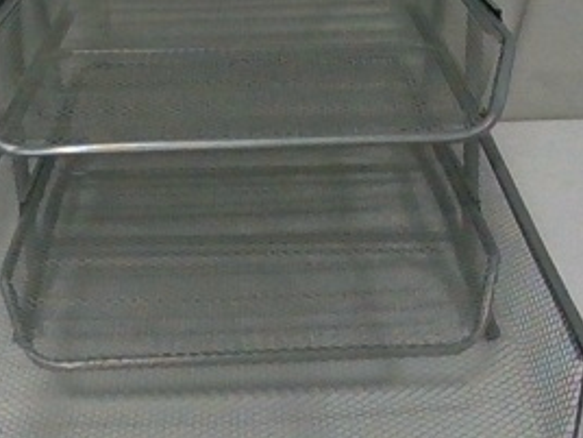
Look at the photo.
how much farther the spot at pixel <399, 197> is than the spot at pixel <40, 66>: 14.4 centimetres.
measured depth of the spot at pixel <468, 73>: 49.1 centimetres.
depth reading for the spot at pixel <453, 256>: 60.7 centimetres.
